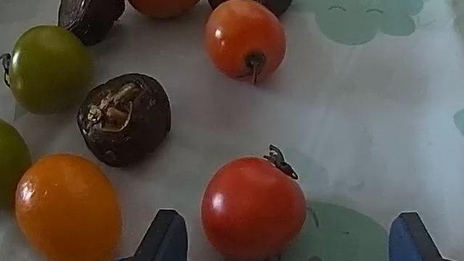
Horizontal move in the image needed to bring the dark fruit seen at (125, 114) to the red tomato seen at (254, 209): right.
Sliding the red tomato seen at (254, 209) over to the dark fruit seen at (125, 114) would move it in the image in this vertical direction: up.
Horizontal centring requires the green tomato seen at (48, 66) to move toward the right.
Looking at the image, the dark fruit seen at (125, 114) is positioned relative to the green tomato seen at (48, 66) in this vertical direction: down.
